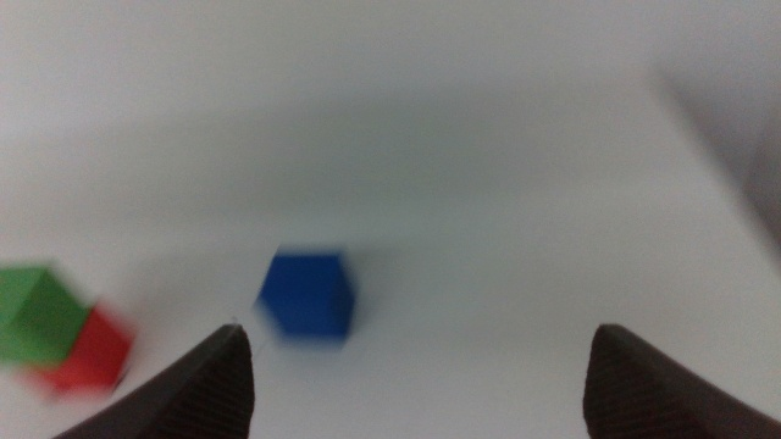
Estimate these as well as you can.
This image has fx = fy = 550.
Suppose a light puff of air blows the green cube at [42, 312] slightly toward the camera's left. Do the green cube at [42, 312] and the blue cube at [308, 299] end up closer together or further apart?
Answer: Further apart.
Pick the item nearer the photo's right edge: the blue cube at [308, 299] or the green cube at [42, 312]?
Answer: The blue cube.
